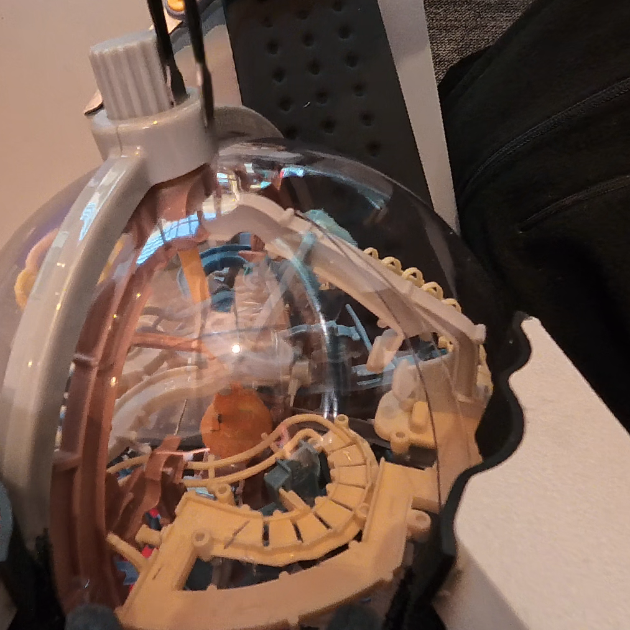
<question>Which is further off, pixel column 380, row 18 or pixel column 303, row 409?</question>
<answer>Pixel column 380, row 18, I'd say.</answer>
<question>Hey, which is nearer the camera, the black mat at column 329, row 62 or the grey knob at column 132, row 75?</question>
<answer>I'd say the grey knob.</answer>
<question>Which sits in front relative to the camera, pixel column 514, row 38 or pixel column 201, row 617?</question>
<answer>Pixel column 201, row 617 is in front.</answer>
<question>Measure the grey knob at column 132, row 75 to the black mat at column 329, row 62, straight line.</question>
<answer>Looks like 26.1 cm.</answer>
